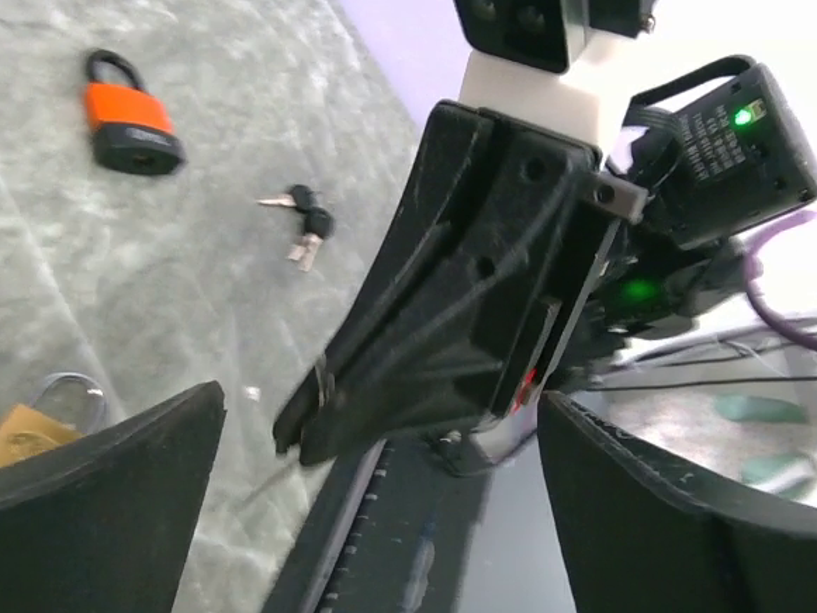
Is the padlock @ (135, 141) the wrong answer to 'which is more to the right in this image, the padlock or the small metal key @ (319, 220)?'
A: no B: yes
B
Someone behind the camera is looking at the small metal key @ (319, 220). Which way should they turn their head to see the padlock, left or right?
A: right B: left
B
